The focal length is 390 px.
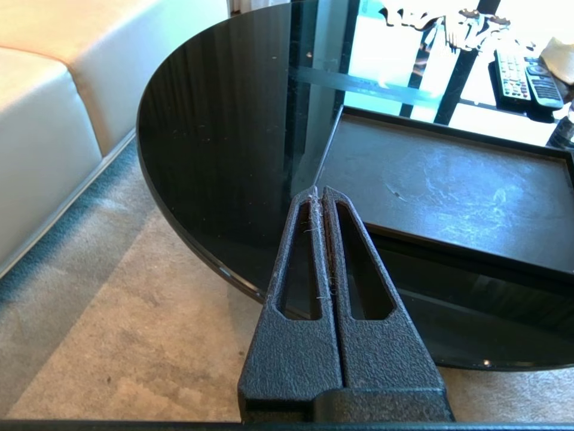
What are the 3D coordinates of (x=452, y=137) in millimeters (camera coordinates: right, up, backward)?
(257, 120, -611)

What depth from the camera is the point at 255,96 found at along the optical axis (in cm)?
67.3

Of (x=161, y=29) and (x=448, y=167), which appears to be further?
(x=161, y=29)

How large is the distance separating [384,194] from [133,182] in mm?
859

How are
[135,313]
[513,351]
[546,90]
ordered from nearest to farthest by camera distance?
[513,351] < [546,90] < [135,313]

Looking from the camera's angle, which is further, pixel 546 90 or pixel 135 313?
pixel 135 313

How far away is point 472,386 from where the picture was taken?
78.7cm

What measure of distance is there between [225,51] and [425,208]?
1.653ft

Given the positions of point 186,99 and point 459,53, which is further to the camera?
point 459,53

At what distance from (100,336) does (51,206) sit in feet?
1.01

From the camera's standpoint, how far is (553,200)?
1.726 feet

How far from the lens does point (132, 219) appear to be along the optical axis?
1.06 m

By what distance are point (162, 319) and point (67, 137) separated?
1.488 feet

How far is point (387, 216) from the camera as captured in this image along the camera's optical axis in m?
0.50

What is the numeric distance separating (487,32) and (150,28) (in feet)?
2.74

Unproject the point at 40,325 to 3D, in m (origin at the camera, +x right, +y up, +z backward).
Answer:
(-0.542, -0.243, -0.851)

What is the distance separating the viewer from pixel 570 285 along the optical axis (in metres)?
0.44

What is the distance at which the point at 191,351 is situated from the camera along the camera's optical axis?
81.7 centimetres

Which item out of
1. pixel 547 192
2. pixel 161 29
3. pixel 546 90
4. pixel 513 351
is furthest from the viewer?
pixel 161 29

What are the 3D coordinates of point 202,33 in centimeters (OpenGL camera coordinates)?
(-17.4, 37.5, -81.3)

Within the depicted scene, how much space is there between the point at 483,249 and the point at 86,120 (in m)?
0.87

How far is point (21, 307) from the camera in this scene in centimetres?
88.0

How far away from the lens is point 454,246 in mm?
451
